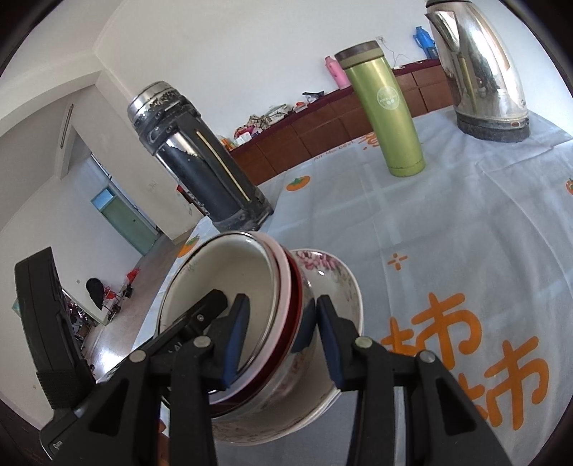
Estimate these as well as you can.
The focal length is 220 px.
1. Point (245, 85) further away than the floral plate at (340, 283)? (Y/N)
Y
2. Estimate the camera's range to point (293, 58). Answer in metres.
I'd estimate 1.55 m.
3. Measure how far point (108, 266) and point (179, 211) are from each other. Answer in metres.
Around 2.79 m, point to point.
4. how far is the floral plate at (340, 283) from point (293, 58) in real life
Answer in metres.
2.31 m
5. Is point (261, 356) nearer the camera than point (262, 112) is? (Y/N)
Y
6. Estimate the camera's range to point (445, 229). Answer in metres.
Around 0.17 m.
